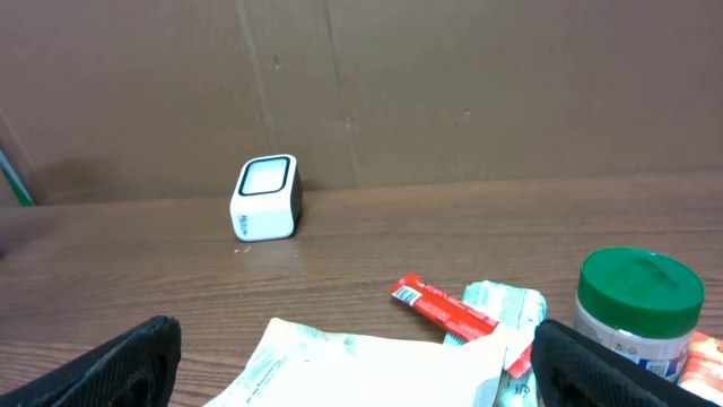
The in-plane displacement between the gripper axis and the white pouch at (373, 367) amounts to 0 inches to the right and 6 inches down.
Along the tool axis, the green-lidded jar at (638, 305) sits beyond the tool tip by 4 inches.
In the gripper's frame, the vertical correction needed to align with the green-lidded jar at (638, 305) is 3 inches down.
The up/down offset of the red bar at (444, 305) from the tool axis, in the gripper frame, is 6 inches down.
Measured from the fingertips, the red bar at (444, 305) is 10 inches away.
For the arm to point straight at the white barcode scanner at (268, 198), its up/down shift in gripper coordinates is 6 inches down.
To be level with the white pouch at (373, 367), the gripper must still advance 5 inches.
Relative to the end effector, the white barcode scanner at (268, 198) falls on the left.
